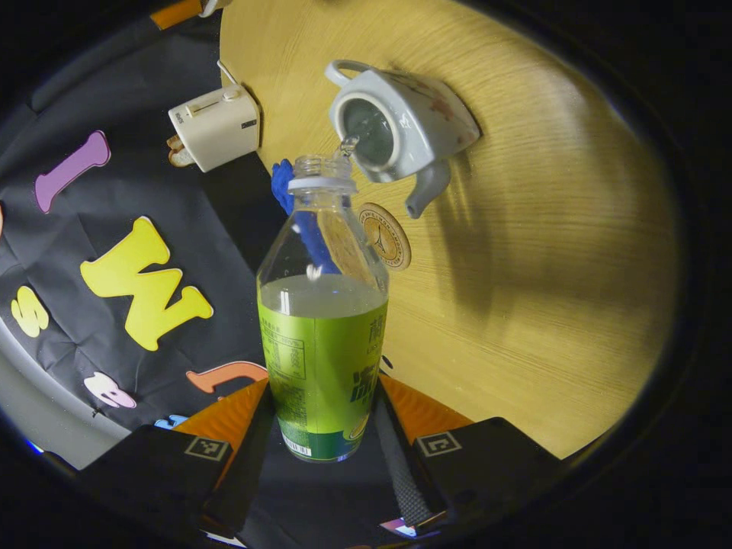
Measured from the camera, the spot at pixel (308, 294) is 8 cm away.
Between the spot at pixel (517, 196) and the spot at pixel (413, 362), the one lying at greater depth is the spot at pixel (413, 362).
Measured from the camera, the spot at pixel (175, 300) is 48 cm away.
In camera coordinates, the spot at pixel (473, 206) has a depth of 17 cm.
From the spot at pixel (308, 294) to the spot at pixel (515, 332) it is 20 cm.
The spot at pixel (515, 332) is at a depth of 19 cm.
Relative to the camera, the spot at pixel (136, 396) sits at a depth of 46 cm.
The spot at pixel (517, 196) and the spot at pixel (473, 206) sit about 4 cm from each other.
